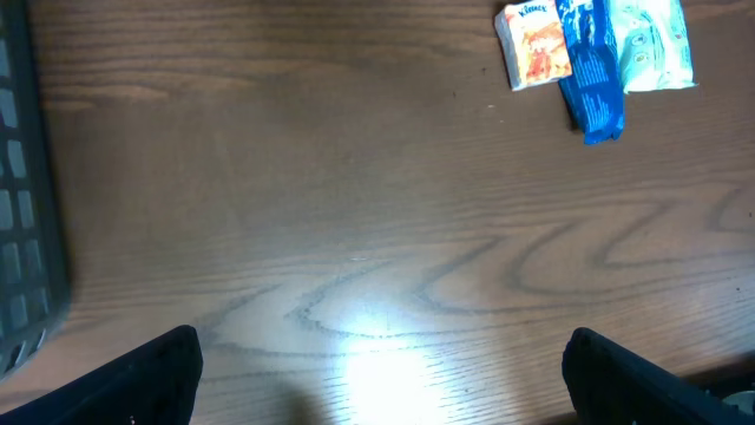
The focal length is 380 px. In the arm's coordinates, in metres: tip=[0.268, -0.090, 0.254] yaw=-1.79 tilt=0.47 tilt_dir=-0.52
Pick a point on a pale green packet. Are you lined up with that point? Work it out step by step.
Pale green packet: at (645, 19)
Where the gripper would land: (335, 245)
Offset right in the image ≈ 0.301 m
Offset up in the image ≈ 0.224 m
Image right, in the arm's axes = (cos(yaw), sin(yaw)) = (cos(-1.79), sin(-1.79)) = (-0.217, -0.976)
Image up, in the arm's axes = (-sin(yaw), cos(yaw)) = (0.976, -0.217)
Move = offset right × image right + offset up × image up = 0.301 × (-0.217, -0.976) + 0.224 × (0.976, -0.217) = (0.153, -0.342) m
Target = tip + move = (0.268, -0.090) + (0.153, -0.342) = (0.421, -0.432) m
Length of the move = √(0.153² + (-0.342)²) = 0.375 m
Lined up (within 0.02 m)? 0.375 ≥ 0.02, so no
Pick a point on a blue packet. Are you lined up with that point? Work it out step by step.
Blue packet: at (591, 89)
Where the gripper would land: (335, 245)
Offset right in the image ≈ 0.241 m
Offset up in the image ≈ 0.151 m
Image right, in the arm's axes = (cos(yaw), sin(yaw)) = (cos(-1.79), sin(-1.79)) = (-0.217, -0.976)
Image up, in the arm's axes = (-sin(yaw), cos(yaw)) = (0.976, -0.217)
Move = offset right × image right + offset up × image up = 0.241 × (-0.217, -0.976) + 0.151 × (0.976, -0.217) = (0.095, -0.268) m
Target = tip + move = (0.268, -0.090) + (0.095, -0.268) = (0.363, -0.358) m
Length of the move = √(0.095² + (-0.268)²) = 0.284 m
Lined up (within 0.02 m)? 0.284 ≥ 0.02, so no
